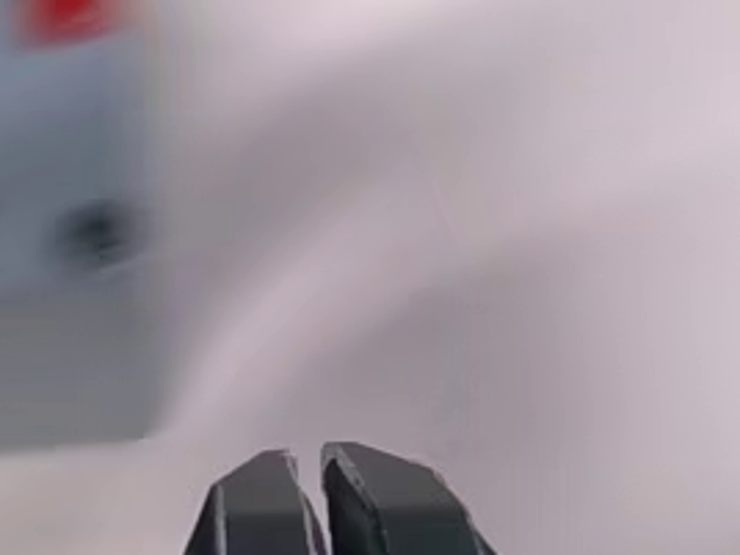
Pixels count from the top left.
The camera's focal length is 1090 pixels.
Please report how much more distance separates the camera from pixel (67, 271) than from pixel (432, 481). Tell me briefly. About 1.3 inches.
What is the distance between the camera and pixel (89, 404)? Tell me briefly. 5.8 inches from the camera.
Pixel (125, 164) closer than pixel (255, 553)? Nope
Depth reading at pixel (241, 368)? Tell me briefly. 6.7 inches from the camera.
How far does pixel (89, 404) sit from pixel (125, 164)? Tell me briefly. About 1.6 inches.
